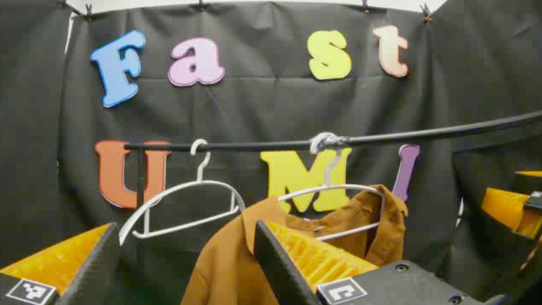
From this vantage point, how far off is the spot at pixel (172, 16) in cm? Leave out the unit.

92.6

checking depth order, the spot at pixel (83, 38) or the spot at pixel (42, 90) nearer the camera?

spot at pixel (42, 90)

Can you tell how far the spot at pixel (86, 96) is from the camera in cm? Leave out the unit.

84.0

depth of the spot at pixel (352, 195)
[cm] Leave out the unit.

94.4

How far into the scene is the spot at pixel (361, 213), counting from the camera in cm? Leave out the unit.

42.5

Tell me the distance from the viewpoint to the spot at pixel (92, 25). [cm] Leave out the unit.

86.9

